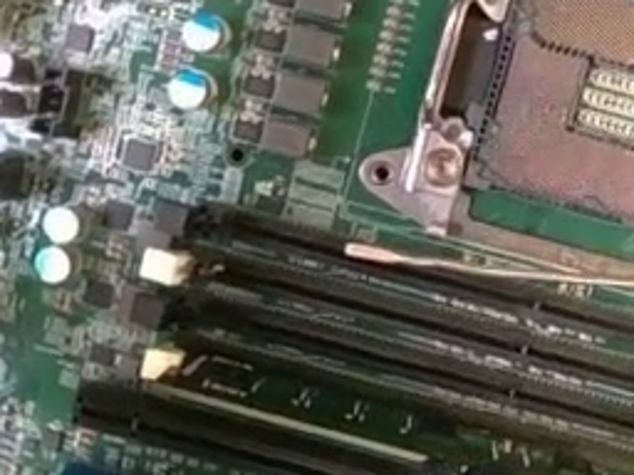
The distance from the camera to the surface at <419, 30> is 8 inches.
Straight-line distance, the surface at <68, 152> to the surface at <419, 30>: 3 inches.
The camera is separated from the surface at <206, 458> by 9 inches.
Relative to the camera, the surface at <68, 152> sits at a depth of 9 inches.
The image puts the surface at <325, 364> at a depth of 9 inches.
